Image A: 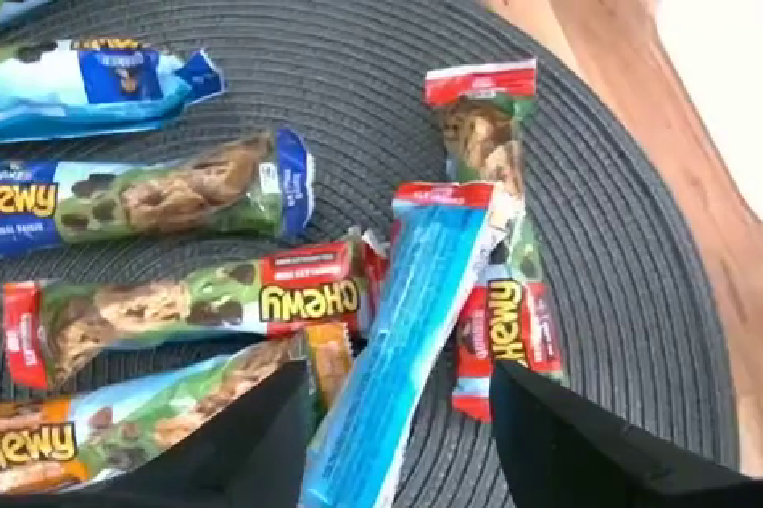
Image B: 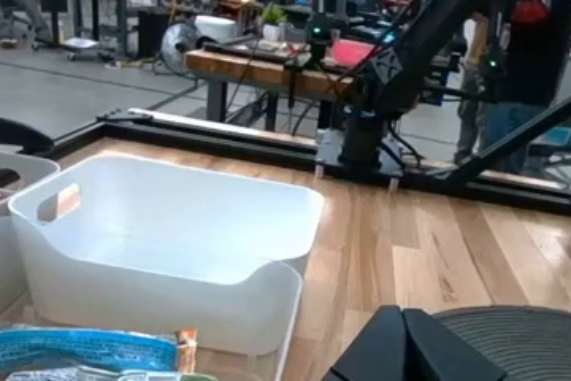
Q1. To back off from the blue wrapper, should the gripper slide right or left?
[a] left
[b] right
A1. [b]

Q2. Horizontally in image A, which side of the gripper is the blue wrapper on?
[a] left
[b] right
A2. [a]

